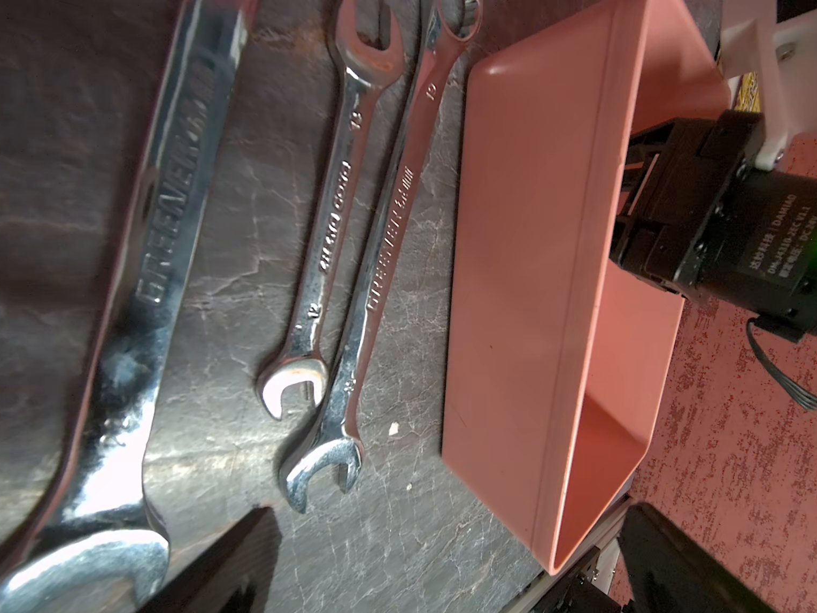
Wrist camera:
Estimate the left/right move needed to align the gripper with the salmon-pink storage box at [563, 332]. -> Close to 4.5 centimetres to the right.
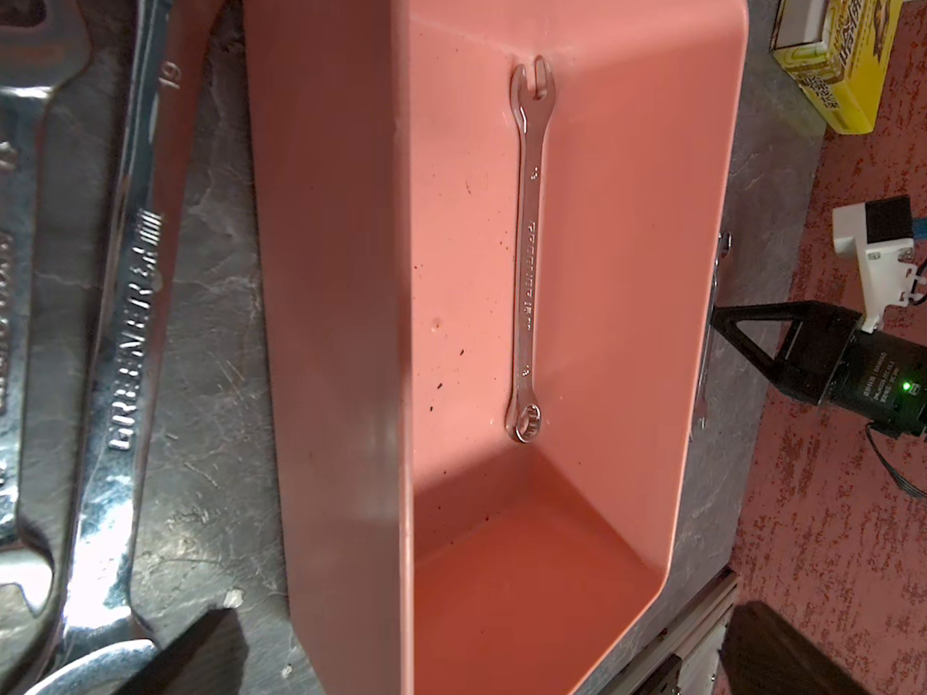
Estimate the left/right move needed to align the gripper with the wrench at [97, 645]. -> Close to 11.0 centimetres to the left.
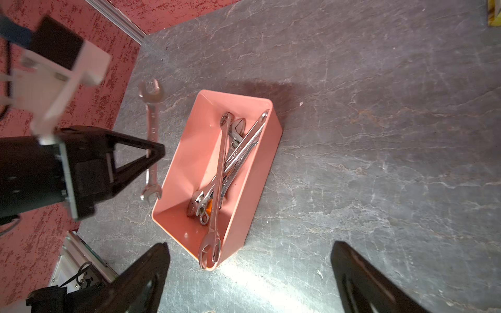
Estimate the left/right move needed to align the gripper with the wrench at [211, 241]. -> Close to 4.9 centimetres to the left.
